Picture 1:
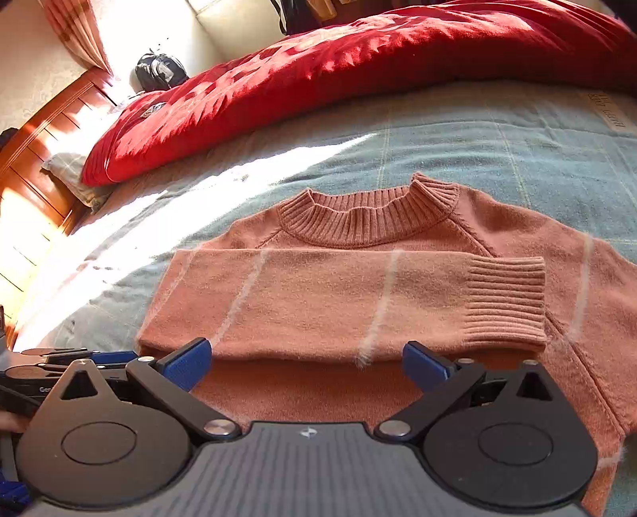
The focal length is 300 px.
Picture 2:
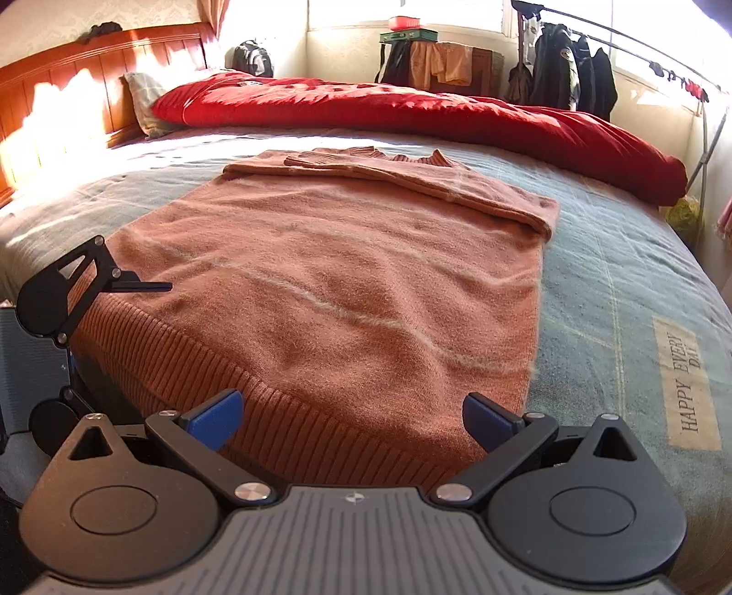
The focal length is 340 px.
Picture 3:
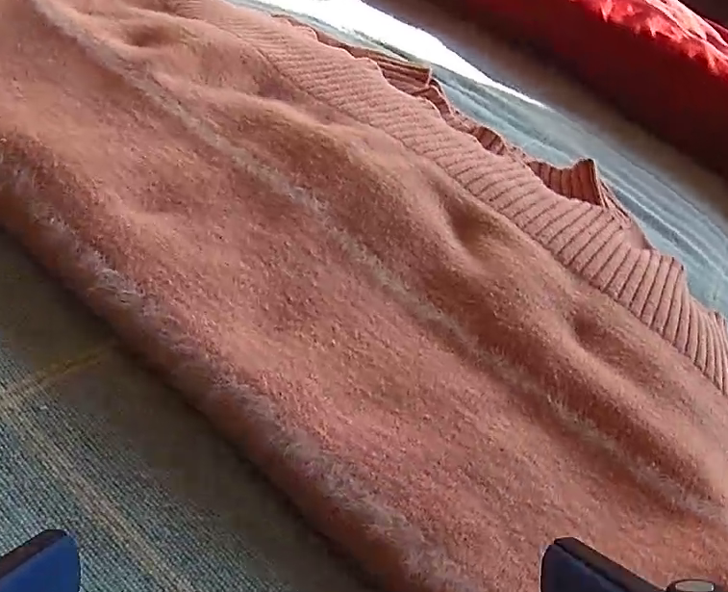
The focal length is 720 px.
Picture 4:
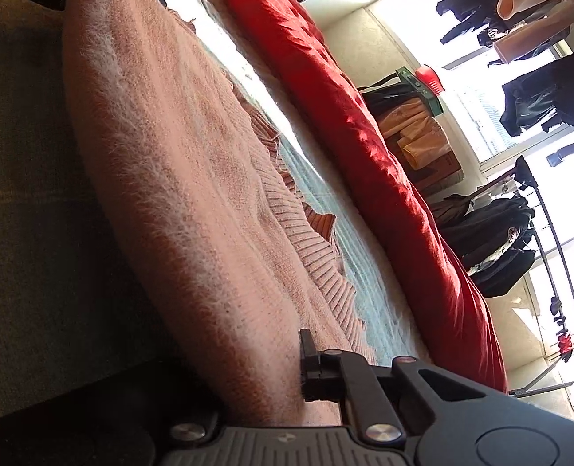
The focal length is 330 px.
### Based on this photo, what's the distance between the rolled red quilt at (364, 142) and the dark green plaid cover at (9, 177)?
About 60.7 centimetres

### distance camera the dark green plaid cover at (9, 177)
About 11.2 centimetres

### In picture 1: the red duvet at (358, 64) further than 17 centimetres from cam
Yes

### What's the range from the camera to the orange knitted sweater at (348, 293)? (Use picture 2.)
About 26.2 centimetres

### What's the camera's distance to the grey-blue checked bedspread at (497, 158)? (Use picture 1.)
About 26.1 centimetres

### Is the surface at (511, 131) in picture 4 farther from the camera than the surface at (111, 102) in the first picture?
Yes

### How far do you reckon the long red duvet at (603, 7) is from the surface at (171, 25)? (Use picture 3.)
About 47.4 centimetres

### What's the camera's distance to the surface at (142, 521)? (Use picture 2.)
About 4.3 centimetres

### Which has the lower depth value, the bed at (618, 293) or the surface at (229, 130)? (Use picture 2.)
The bed at (618, 293)

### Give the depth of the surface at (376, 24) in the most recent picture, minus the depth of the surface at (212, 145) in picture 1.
155.4 centimetres

